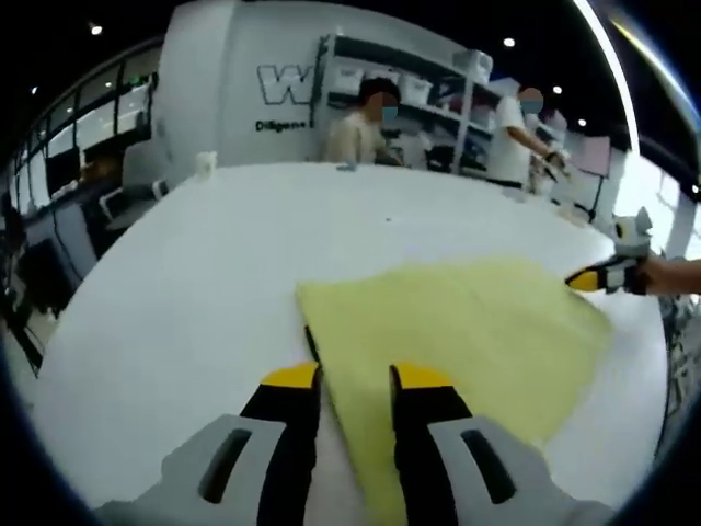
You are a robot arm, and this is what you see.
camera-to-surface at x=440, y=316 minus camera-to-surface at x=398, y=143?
-1745 mm
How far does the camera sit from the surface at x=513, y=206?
711 mm
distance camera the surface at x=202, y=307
173 mm
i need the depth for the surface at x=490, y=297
226 mm
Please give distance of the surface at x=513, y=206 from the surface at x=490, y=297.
702 mm
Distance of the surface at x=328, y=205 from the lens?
417 mm
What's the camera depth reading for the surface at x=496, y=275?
265 mm
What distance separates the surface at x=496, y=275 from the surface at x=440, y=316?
131 mm
